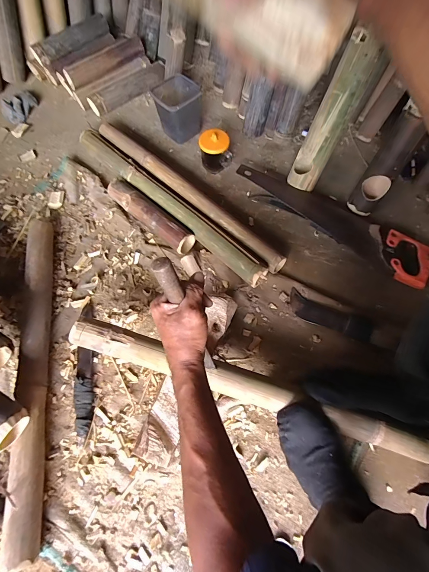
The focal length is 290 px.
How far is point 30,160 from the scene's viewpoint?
83.2 cm

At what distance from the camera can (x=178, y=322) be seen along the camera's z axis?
370 millimetres

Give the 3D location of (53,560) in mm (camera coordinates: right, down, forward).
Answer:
(-261, 446, 469)

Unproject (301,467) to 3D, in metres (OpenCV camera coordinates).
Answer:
(0.143, 0.301, 0.477)

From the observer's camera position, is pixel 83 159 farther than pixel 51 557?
Yes

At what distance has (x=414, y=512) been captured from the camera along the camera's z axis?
0.480 metres

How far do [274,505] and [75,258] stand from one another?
2.154 feet

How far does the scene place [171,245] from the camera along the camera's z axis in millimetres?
681

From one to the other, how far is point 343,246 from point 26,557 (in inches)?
32.15

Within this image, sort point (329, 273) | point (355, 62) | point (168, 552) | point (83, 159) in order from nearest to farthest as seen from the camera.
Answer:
point (168, 552)
point (355, 62)
point (329, 273)
point (83, 159)

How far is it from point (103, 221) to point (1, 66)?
681 millimetres

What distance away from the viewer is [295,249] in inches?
27.71

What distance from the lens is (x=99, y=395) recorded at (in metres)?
0.573

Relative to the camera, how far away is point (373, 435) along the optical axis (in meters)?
0.481

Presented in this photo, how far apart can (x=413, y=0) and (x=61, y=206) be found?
78.0 cm

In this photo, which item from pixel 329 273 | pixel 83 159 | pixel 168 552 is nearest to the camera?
pixel 168 552

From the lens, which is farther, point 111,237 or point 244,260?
point 111,237

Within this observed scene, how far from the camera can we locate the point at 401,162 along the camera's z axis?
0.618m

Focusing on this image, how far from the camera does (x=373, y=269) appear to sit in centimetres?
66.4

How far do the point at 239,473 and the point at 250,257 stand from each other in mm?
425

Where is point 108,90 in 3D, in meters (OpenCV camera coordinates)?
(-0.319, -0.588, 0.866)

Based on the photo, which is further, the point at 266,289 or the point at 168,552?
the point at 266,289

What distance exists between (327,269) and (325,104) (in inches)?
14.08
